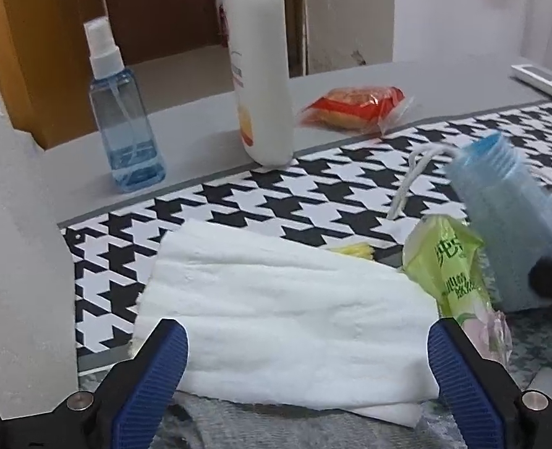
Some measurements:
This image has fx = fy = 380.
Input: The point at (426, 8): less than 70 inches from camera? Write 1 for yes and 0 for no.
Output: 1
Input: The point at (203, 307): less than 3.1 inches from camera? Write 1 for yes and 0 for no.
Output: 0
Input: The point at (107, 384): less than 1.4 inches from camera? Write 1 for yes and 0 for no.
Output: 0
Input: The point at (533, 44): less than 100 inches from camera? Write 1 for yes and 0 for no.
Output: 1
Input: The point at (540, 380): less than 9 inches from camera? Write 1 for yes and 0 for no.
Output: 1
